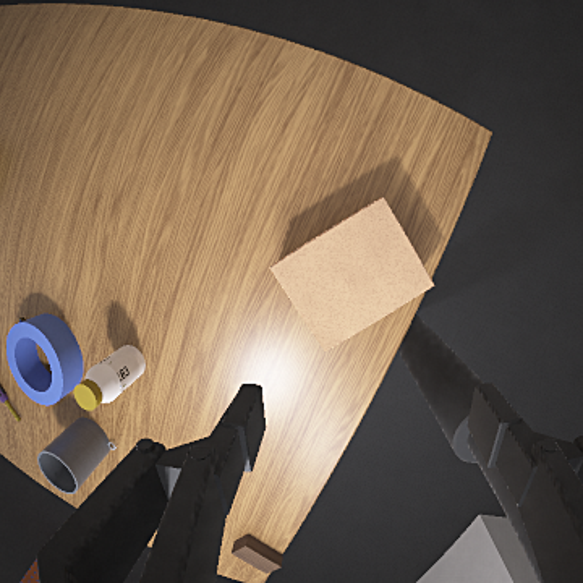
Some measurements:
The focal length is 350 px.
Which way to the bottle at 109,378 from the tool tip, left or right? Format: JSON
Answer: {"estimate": "left"}
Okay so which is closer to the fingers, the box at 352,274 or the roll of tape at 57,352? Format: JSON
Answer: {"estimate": "box"}
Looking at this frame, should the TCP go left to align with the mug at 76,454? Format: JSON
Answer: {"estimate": true}
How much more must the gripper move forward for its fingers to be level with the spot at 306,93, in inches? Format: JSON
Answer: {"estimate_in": 10.9}
